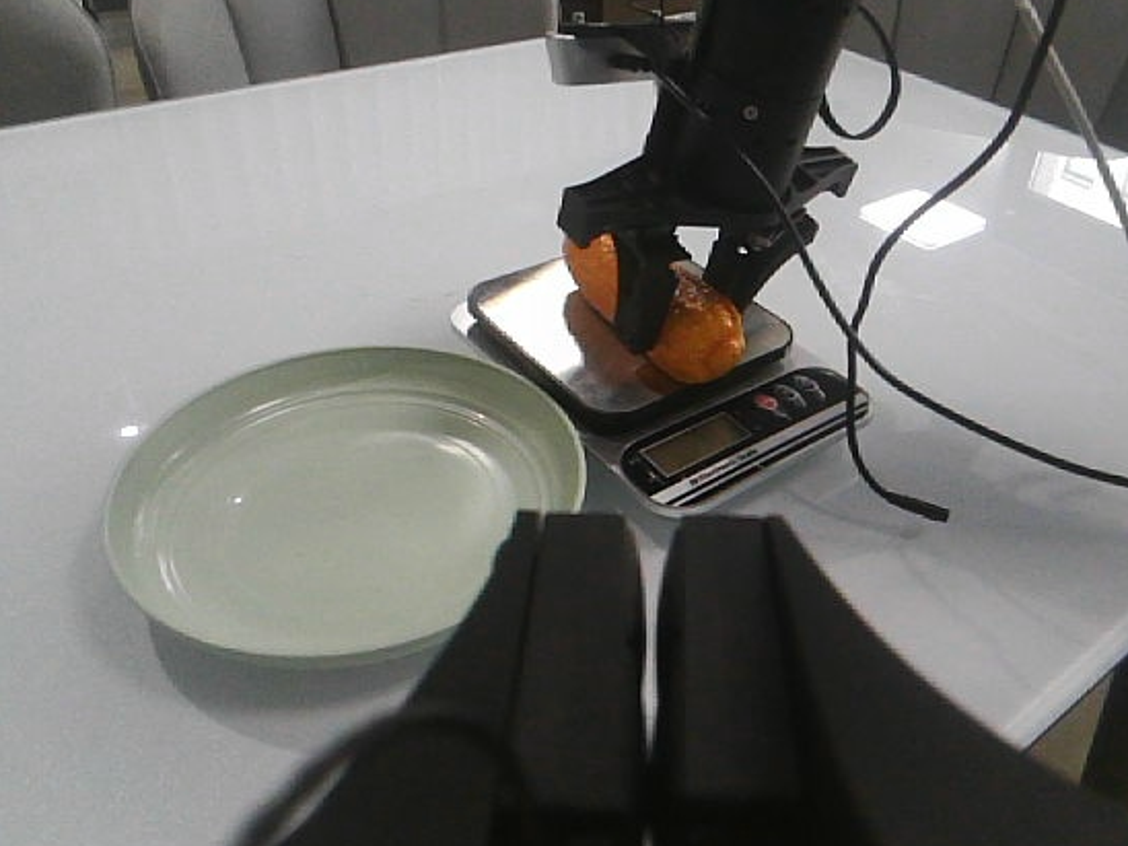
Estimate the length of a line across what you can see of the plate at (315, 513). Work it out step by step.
True size ≈ 19.4 cm
Edges: (108, 505), (579, 505)
Size in pixels = 579 − 108 = 471 px
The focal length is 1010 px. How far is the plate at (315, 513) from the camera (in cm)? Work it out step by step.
Depth = focal length × true size ÷ size in pixels = 1010 × 19.4 ÷ 471 = 41.6 cm
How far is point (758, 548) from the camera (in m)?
0.10
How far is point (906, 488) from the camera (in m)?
0.51
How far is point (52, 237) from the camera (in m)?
0.67
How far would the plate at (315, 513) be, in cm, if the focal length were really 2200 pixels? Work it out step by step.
Depth = focal length × true size ÷ size in pixels = 2200 × 19.4 ÷ 471 = 90.6 cm
